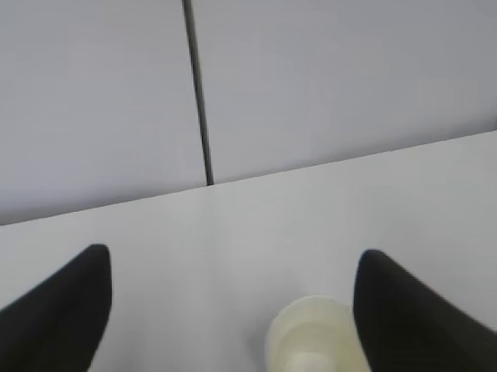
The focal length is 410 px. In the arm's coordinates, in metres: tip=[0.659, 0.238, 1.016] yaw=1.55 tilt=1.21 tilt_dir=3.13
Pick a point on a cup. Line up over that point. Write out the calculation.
Cup: at (308, 339)
Where the gripper would land: below the picture
Gap right in the picture ≈ 0.051 m
Gap up in the picture ≈ 0.071 m
Picture right, in the arm's axes = (cos(yaw), sin(yaw)) = (cos(1.55), sin(1.55)) = (0.021, 1.000)
Picture up, in the arm's axes = (-sin(yaw), cos(yaw)) = (-1.000, 0.021)
Move = gap right · picture right + gap up · picture up = 0.051 · (0.021, 1.000) + 0.071 · (-1.000, 0.021) = (-0.070, 0.052) m
Goal = tip + move = (0.659, 0.238) + (-0.070, 0.052) = (0.589, 0.290) m
Distance to move = √((-0.070)² + 0.052²) = 0.087 m
Lined up already (within 0.02 m)? 0.087 ≥ 0.02, so no
